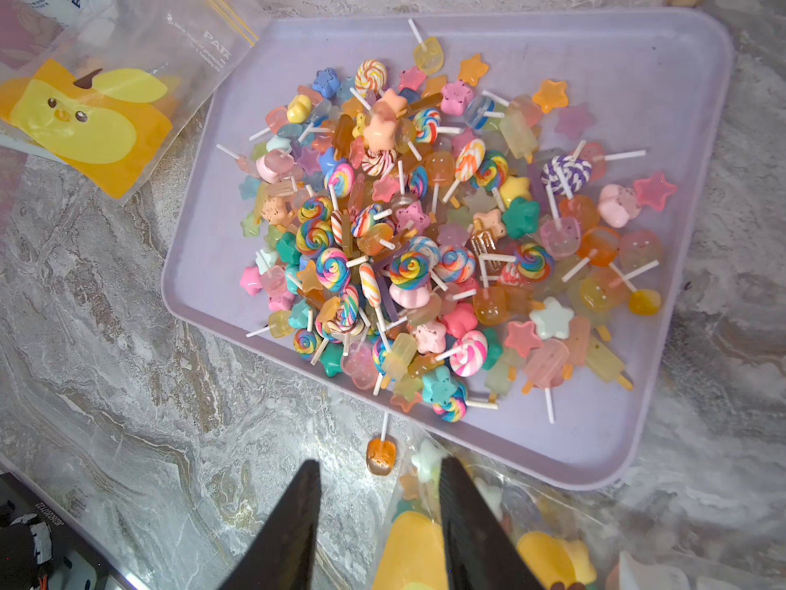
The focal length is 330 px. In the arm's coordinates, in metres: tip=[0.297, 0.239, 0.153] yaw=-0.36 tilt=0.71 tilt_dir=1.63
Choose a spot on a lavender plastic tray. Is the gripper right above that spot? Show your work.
Lavender plastic tray: at (670, 76)
Going straight down, the gripper lands at: (444, 408)
Error right in the picture ~ 0.142 m
Error up in the picture ~ 0.188 m
Picture right, in the arm's axes = (cos(yaw), sin(yaw)) = (cos(-0.36), sin(-0.36)) = (0.936, -0.352)
Picture up, in the arm's axes = (-sin(yaw), cos(yaw)) = (0.352, 0.936)
Move = error right * picture right + error up * picture up = 0.142 * (0.936, -0.352) + 0.188 * (0.352, 0.936) = (0.199, 0.126) m
Target = tip + move = (0.297, 0.239) + (0.199, 0.126) = (0.496, 0.365) m
Length of the move = sqrt(0.199**2 + 0.126**2) = 0.236 m
Lined up (within 0.02 m)? 0.236 >= 0.02, so no
